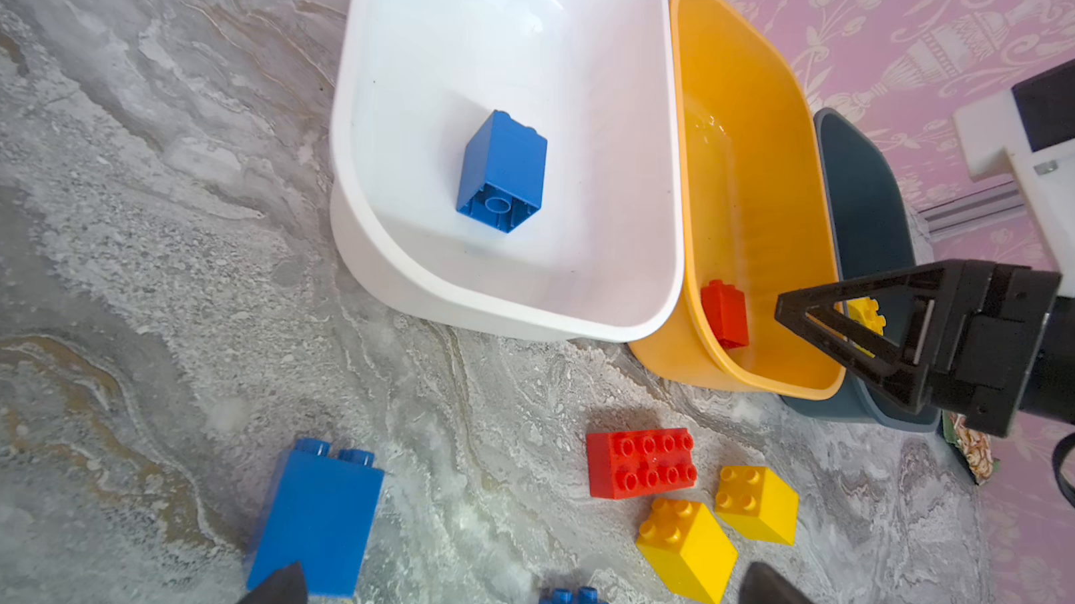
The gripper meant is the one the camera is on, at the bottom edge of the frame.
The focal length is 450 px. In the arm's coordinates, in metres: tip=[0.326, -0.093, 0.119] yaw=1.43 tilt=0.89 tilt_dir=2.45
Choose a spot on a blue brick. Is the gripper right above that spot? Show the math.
Blue brick: at (503, 171)
Going straight down, the gripper lands at: (371, 529)
Gap right in the image ≈ 0.040 m
Gap up in the image ≈ 0.146 m
Image right, in the arm's axes = (cos(yaw), sin(yaw)) = (cos(1.43), sin(1.43)) = (0.140, 0.990)
Image up, in the arm's axes = (-sin(yaw), cos(yaw)) = (-0.990, 0.140)
Move = gap right · image right + gap up · image up = 0.040 · (0.140, 0.990) + 0.146 · (-0.990, 0.140) = (-0.139, 0.060) m
New position = tip + move = (0.326, -0.093) + (-0.139, 0.060) = (0.187, -0.033) m
Length of the move = √((-0.139)² + 0.060²) = 0.151 m
Lined up (within 0.02 m)? 0.151 ≥ 0.02, so no
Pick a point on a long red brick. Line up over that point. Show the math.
Long red brick: at (642, 461)
Going straight down, the gripper lands at: (371, 529)
Gap right in the image ≈ 0.138 m
Gap up in the image ≈ 0.024 m
Image right, in the arm's axes = (cos(yaw), sin(yaw)) = (cos(1.43), sin(1.43)) = (0.140, 0.990)
Image up, in the arm's axes = (-sin(yaw), cos(yaw)) = (-0.990, 0.140)
Move = gap right · image right + gap up · image up = 0.138 · (0.140, 0.990) + 0.024 · (-0.990, 0.140) = (-0.004, 0.140) m
New position = tip + move = (0.326, -0.093) + (-0.004, 0.140) = (0.322, 0.047) m
Length of the move = √((-0.004)² + 0.140²) = 0.140 m
Lined up to begin with (within 0.02 m)? 0.140 ≥ 0.02, so no
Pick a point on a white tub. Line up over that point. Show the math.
White tub: at (512, 43)
Going straight down, the gripper lands at: (371, 529)
Gap right in the image ≈ 0.063 m
Gap up in the image ≈ 0.253 m
Image right, in the arm's axes = (cos(yaw), sin(yaw)) = (cos(1.43), sin(1.43)) = (0.140, 0.990)
Image up, in the arm's axes = (-sin(yaw), cos(yaw)) = (-0.990, 0.140)
Move = gap right · image right + gap up · image up = 0.063 · (0.140, 0.990) + 0.253 · (-0.990, 0.140) = (-0.242, 0.098) m
New position = tip + move = (0.326, -0.093) + (-0.242, 0.098) = (0.084, 0.005) m
Length of the move = √((-0.242)² + 0.098²) = 0.261 m
Lined up to begin with (within 0.02 m)? 0.261 ≥ 0.02, so no
